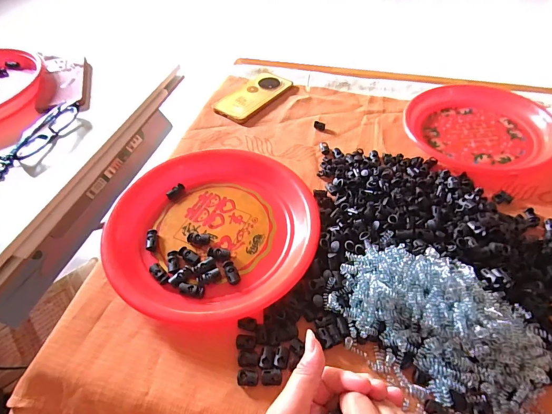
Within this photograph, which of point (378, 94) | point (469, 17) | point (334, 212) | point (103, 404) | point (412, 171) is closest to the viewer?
point (103, 404)

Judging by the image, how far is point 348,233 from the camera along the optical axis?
0.383 m

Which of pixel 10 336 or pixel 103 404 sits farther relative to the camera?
pixel 10 336

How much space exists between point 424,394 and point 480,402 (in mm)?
48

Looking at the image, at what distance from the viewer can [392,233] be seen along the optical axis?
37.3 cm

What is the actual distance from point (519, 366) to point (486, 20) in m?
2.210

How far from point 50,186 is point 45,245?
4.21 inches

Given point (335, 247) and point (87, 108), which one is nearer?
point (335, 247)

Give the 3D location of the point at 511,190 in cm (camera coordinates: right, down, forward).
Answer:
(33.5, -2.3, 46.3)

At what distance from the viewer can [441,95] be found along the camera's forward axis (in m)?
0.563

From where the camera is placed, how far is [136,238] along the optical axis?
41.2cm

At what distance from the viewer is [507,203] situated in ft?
1.493

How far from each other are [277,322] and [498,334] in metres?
0.205

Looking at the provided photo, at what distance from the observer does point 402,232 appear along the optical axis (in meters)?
0.370

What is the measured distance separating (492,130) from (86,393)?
65.9cm

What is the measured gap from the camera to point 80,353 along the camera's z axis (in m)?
0.328

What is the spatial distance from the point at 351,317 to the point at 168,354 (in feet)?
0.626

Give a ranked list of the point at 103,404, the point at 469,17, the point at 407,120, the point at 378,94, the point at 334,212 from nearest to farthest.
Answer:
1. the point at 103,404
2. the point at 334,212
3. the point at 407,120
4. the point at 378,94
5. the point at 469,17

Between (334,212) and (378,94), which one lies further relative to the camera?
(378,94)

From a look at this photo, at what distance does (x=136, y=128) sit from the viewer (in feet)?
1.862

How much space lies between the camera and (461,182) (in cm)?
45.9

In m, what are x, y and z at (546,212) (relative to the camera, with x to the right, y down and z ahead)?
(0.365, 0.007, 0.438)

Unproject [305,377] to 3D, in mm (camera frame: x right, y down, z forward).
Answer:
(21, 124, 235)
